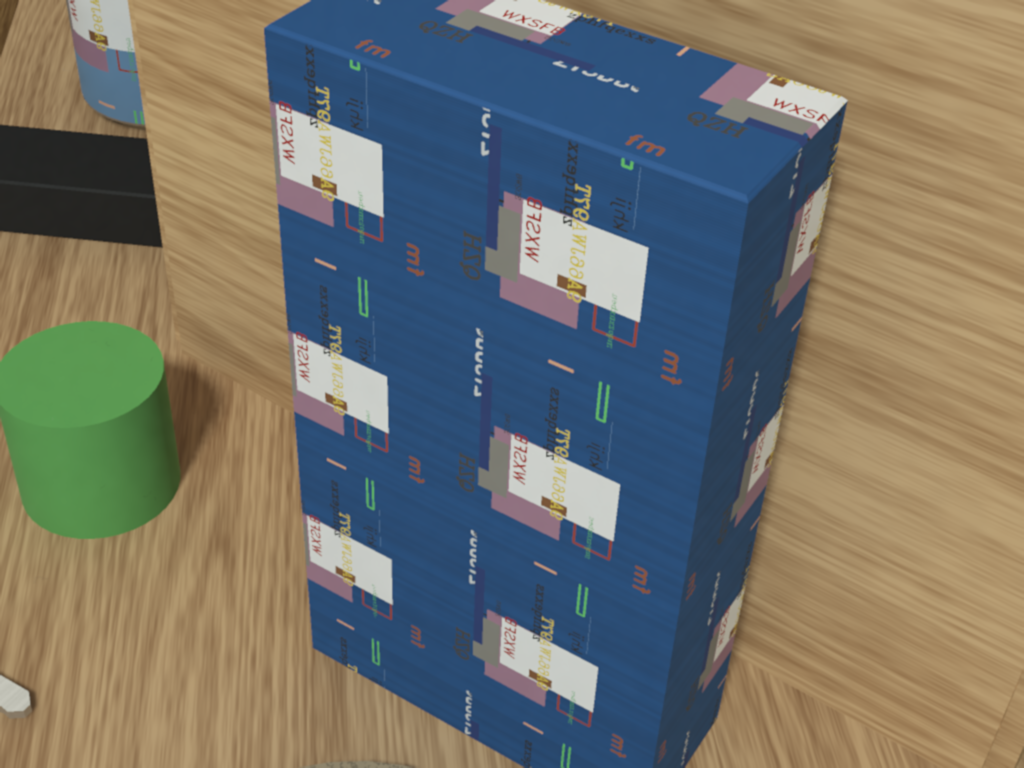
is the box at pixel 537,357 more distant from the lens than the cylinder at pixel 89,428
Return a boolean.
False

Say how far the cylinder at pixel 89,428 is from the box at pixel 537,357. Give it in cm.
15.3 cm

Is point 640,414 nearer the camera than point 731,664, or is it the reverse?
Point 640,414

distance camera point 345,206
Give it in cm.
27.0 cm

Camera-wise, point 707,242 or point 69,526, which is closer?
Point 707,242

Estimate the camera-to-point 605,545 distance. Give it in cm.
28.2 cm

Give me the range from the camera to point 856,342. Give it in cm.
29.6 cm

